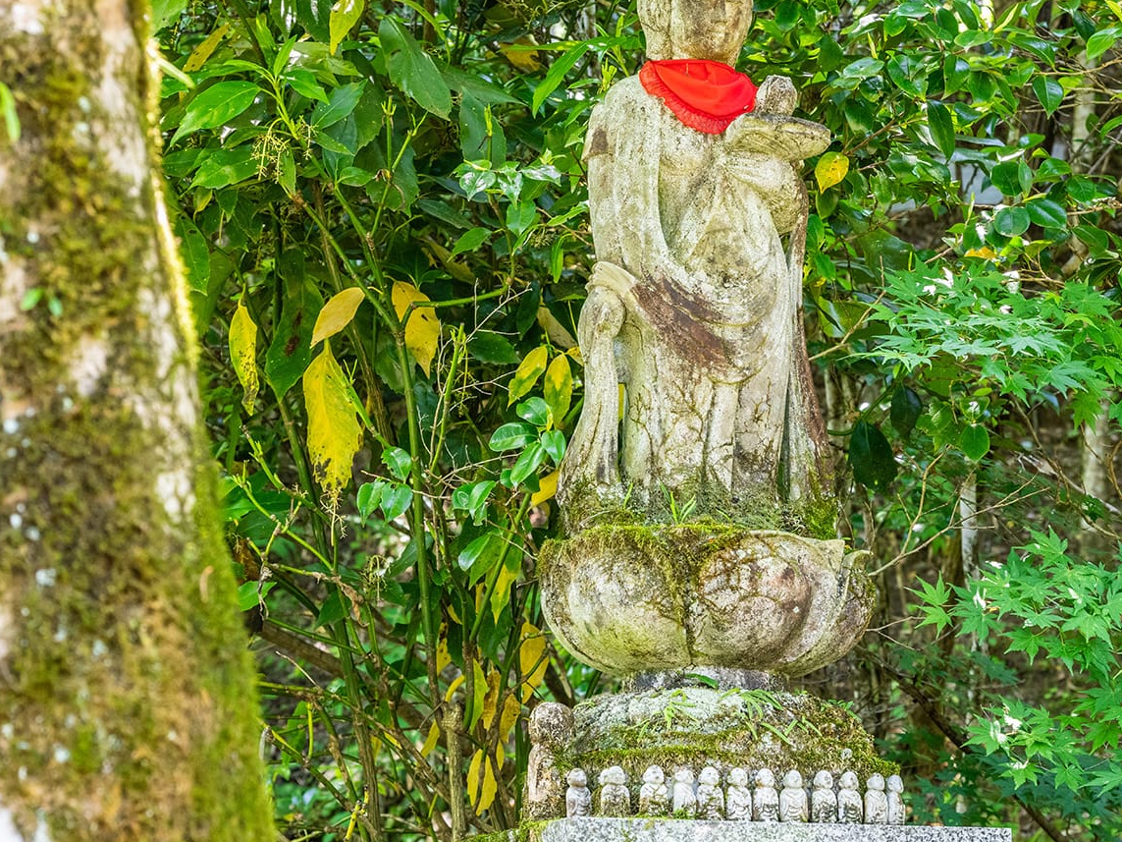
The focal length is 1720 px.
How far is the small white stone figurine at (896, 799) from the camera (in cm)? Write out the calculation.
Edges: (894, 774), (895, 824)
Real size: about 10.0 cm
Size in pixels = sqrt((895 - 894)^2 + (824 - 774)^2) = 50 px
Distance = focal length * real size / size in pixels = 1720 * 10.0 / 50 = 344.0 cm
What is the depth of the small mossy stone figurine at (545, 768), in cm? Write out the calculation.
Edges: (551, 702), (546, 819)
Real size: about 23.7 cm
Size in pixels = sqrt((551 - 546)^2 + (819 - 702)^2) = 117 px
Distance = focal length * real size / size in pixels = 1720 * 23.7 / 117 = 348.4 cm
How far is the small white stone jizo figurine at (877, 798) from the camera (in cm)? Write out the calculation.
Edges: (876, 774), (876, 823)
Real size: about 9.8 cm
Size in pixels = 823 - 774 = 49 px
Distance = focal length * real size / size in pixels = 1720 * 9.8 / 49 = 344.0 cm
